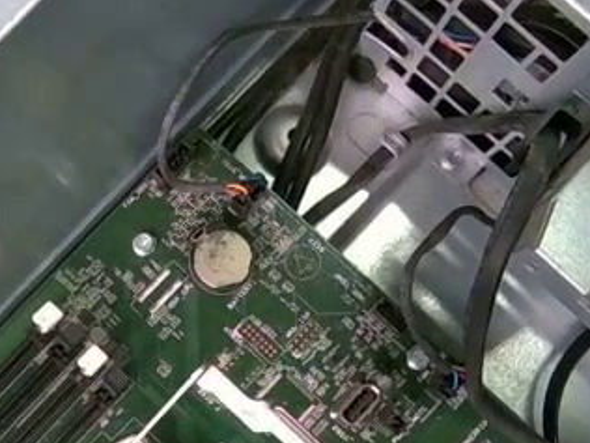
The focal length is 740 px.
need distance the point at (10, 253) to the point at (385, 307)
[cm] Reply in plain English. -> Between the point at (10, 253) and the point at (385, 307), the distance is 12.4 cm.
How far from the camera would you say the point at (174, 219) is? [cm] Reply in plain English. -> Relative to the camera, the point at (174, 219) sits at a depth of 25.6 cm.
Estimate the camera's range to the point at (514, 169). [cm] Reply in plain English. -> The z-distance from the camera to the point at (514, 169) is 27.5 cm.
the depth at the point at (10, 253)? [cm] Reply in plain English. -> The distance between the lens and the point at (10, 253) is 20.7 cm.
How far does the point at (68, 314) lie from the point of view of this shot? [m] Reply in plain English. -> The point at (68, 314) lies at roughly 0.244 m from the camera.
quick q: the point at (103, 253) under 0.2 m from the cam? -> No.
